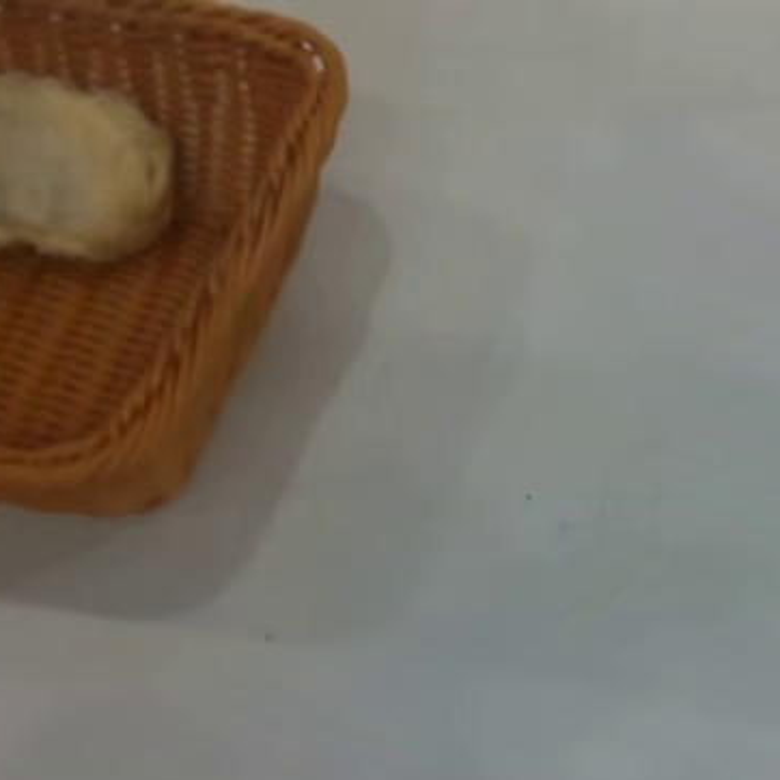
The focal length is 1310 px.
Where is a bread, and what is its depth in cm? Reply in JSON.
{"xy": [11, 162], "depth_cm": 48.3}
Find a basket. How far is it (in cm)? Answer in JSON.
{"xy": [61, 367], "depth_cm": 48.9}
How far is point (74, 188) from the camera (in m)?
0.483
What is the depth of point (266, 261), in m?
0.446
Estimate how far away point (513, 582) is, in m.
0.457
